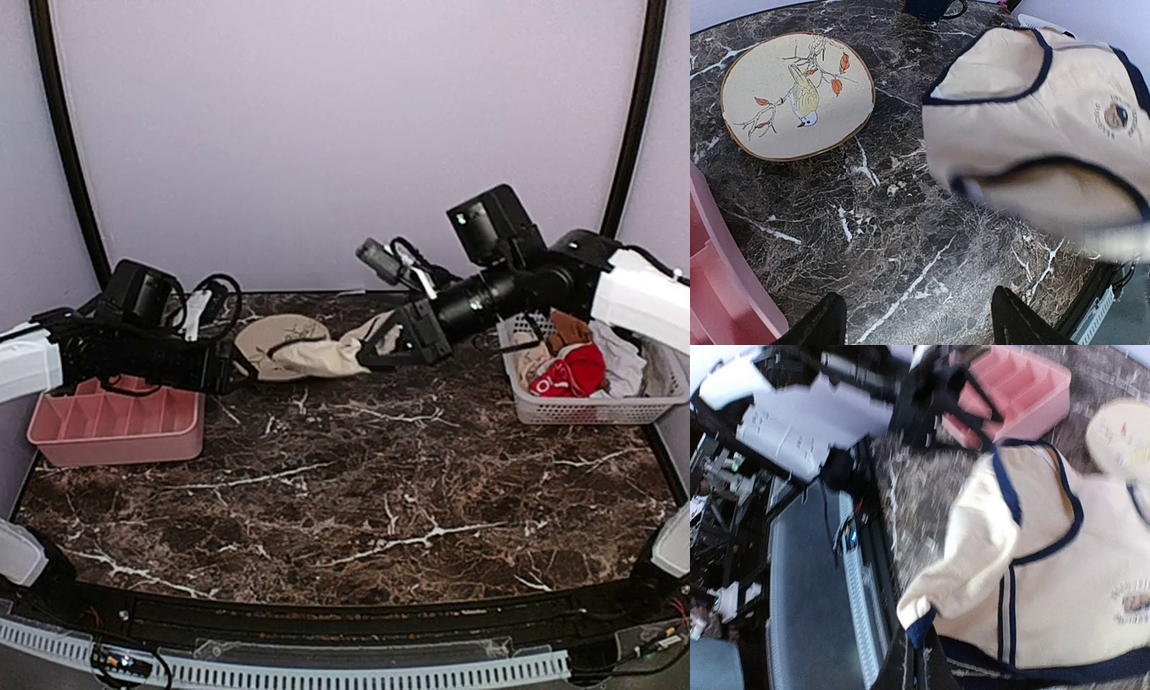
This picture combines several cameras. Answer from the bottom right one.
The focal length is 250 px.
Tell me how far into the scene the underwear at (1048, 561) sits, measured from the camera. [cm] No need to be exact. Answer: 28 cm
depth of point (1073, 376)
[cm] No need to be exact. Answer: 40 cm
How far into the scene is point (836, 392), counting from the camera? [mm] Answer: 581 mm
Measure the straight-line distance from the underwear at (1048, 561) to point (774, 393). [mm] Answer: 697 mm
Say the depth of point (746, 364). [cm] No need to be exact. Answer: 21 cm
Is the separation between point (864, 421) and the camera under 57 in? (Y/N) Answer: Y
